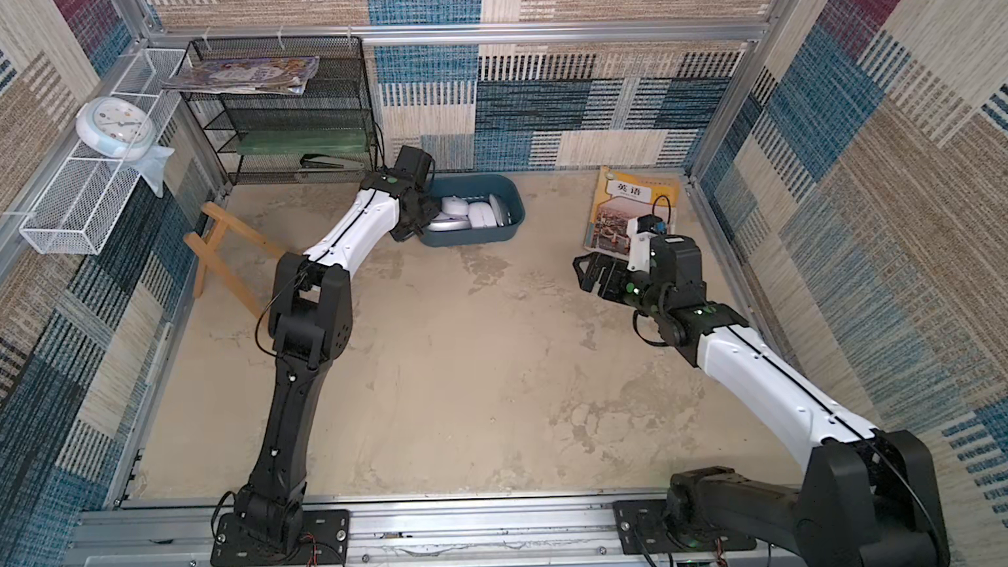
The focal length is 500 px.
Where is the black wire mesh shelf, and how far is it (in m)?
(324, 133), 1.138 m
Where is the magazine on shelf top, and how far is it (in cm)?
(243, 71), 91.8 cm
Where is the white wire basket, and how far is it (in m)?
(123, 125), 0.767 m
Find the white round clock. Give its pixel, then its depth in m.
(117, 126), 0.762 m
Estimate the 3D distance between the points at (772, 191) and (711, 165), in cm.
22.9
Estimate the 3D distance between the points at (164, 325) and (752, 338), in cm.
102.2
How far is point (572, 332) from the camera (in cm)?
96.4
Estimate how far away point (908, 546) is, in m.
0.413
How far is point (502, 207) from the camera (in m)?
1.121
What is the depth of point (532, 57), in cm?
102.7
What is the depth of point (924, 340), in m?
0.684
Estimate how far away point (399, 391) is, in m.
0.898
